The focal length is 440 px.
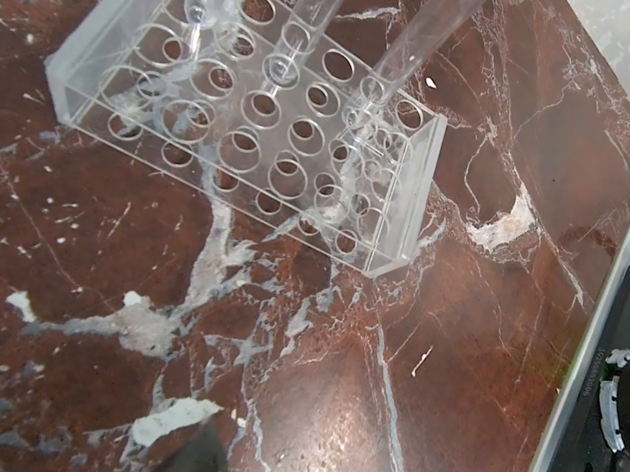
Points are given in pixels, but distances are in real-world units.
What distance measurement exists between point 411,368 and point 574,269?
0.475 ft

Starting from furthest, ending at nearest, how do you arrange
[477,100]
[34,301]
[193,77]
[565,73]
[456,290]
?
[565,73]
[477,100]
[456,290]
[193,77]
[34,301]

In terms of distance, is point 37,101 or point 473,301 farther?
point 473,301

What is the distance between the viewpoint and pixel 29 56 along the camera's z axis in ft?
0.605

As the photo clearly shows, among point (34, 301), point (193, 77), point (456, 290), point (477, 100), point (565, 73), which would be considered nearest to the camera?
point (34, 301)

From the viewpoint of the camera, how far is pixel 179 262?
18.6cm

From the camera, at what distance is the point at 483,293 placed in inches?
9.22

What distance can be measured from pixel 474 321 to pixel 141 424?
154 mm

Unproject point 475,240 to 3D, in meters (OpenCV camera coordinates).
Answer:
(0.093, 0.003, 0.240)

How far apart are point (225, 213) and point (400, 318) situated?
0.092 meters

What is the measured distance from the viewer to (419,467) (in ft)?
0.657

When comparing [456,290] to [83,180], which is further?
[456,290]

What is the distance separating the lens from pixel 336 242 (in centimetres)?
20.8

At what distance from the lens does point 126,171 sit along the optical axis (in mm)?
186

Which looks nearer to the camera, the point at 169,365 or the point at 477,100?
the point at 169,365

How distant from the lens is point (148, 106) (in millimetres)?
193

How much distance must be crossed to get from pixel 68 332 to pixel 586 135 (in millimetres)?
335

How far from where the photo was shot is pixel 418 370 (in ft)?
0.690

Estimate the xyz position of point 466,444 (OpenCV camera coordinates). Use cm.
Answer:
(7.5, 9.7, 21.1)

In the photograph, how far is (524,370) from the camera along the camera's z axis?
23.3 cm

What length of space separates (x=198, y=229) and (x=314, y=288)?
52mm

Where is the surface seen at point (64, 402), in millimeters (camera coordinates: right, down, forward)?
(-75, 49, 166)

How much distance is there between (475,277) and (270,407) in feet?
0.403
